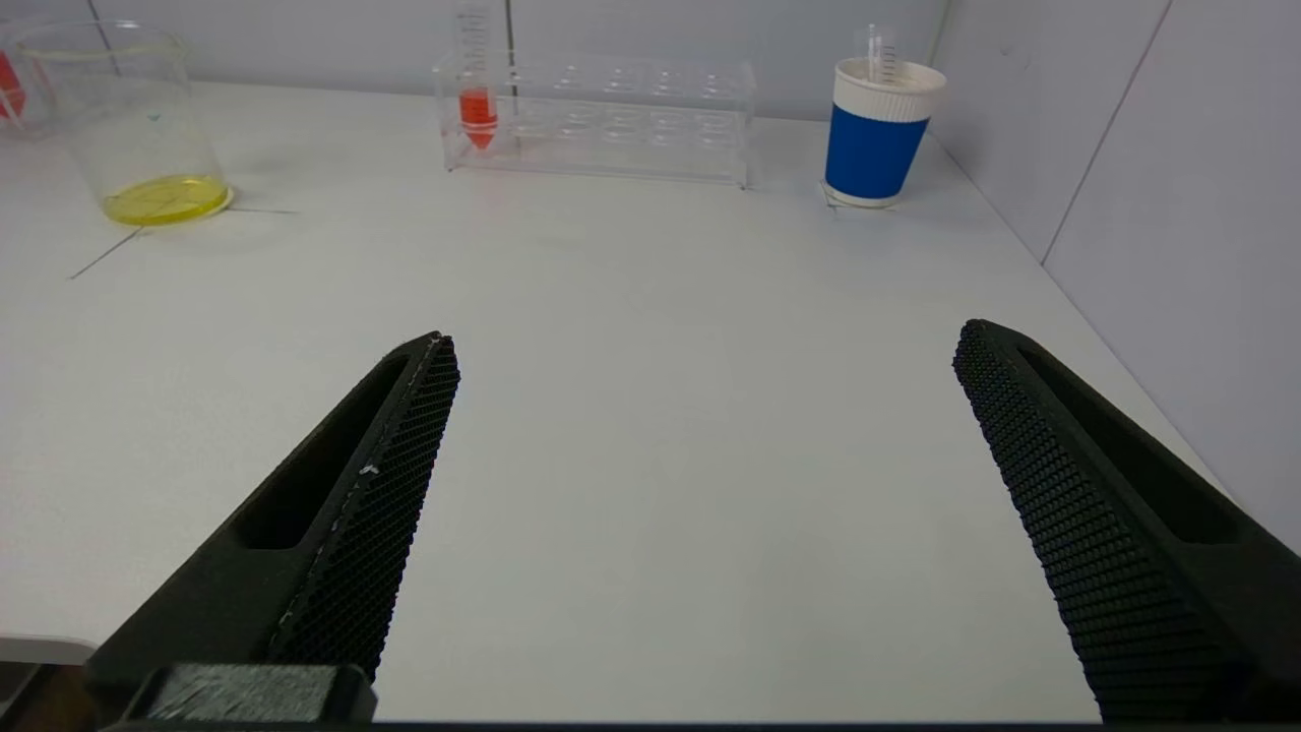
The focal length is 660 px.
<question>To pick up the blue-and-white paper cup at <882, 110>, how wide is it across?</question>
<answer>Approximately 6.4 cm.</answer>
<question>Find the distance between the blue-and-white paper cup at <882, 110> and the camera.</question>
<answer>About 44.8 cm.</answer>
